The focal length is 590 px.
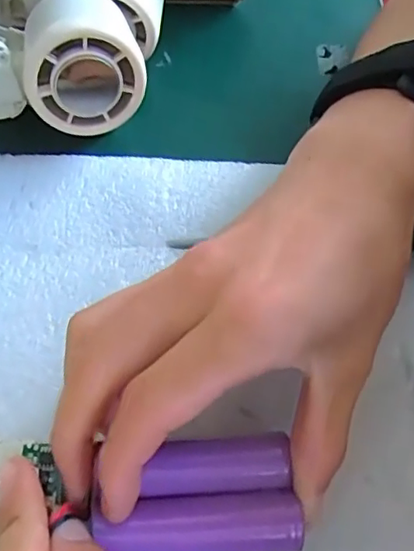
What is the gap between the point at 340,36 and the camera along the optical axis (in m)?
0.366

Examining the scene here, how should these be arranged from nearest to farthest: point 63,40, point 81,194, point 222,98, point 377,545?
point 377,545 → point 63,40 → point 81,194 → point 222,98

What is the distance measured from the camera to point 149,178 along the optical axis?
282 millimetres

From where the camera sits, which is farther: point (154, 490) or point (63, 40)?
point (63, 40)

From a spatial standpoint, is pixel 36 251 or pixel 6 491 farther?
pixel 36 251

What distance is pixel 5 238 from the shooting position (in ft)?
0.864

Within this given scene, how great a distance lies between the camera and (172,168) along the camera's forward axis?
0.942 feet

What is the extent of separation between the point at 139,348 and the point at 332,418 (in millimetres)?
66

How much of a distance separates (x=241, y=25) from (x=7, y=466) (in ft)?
0.973

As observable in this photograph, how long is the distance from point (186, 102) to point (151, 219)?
0.100 meters

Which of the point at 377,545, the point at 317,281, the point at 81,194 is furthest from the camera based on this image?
the point at 81,194

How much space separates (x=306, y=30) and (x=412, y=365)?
232mm

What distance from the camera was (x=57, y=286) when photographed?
255 mm

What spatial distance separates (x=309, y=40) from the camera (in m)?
0.364

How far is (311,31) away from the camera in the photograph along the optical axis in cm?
37.1

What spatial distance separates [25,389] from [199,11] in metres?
0.262

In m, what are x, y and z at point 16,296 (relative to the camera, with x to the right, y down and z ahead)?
(-0.082, 0.009, 0.251)

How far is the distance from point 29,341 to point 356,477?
13.8cm

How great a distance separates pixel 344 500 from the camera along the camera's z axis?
0.226 meters

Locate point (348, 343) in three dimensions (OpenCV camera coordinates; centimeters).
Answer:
(4.3, 2.0, 18.6)

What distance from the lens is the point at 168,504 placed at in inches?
7.60

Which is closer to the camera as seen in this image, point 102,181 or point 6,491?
point 6,491

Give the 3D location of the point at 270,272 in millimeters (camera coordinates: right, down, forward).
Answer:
(18, -1, 173)
